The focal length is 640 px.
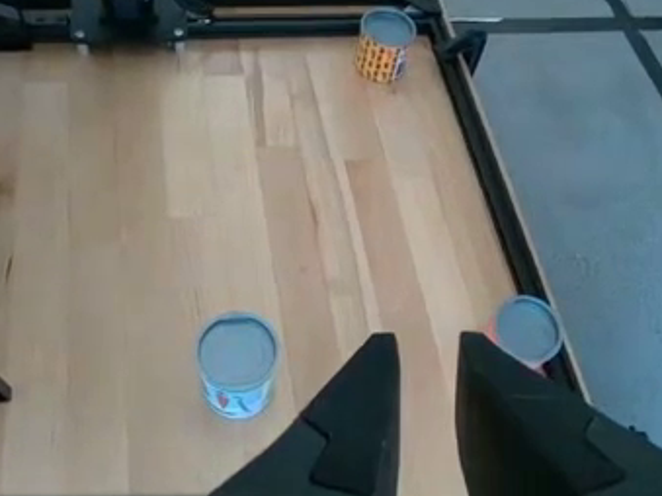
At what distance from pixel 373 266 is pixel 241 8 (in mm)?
380

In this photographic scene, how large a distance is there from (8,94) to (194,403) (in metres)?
0.399

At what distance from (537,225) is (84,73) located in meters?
1.346

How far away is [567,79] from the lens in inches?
81.74

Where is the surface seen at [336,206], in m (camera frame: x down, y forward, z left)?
(-0.044, 0.668, -0.007)

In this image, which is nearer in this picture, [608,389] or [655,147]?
[608,389]

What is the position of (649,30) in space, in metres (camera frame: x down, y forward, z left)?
(-0.801, 2.268, -1.172)

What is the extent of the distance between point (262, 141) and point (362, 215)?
0.140m

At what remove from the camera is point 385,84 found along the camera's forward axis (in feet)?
2.507

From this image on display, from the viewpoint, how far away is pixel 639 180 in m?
1.887

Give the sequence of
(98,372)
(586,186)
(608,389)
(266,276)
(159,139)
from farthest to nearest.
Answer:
(586,186), (608,389), (159,139), (266,276), (98,372)

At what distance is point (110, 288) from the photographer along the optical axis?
0.594m

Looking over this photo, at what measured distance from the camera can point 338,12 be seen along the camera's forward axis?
81.1 centimetres

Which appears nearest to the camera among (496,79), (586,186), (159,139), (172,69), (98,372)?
(98,372)

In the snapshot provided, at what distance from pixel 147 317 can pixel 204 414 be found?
10.6 centimetres

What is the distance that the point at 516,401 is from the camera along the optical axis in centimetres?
7.6

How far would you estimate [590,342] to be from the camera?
1.582 meters

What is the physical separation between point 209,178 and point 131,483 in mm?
306

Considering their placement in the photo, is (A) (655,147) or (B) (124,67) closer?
(B) (124,67)

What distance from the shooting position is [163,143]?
2.237 ft

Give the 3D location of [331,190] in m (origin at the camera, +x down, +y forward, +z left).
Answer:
(-0.061, 0.677, -0.001)

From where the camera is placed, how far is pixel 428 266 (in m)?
0.644

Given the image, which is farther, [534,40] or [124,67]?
[534,40]
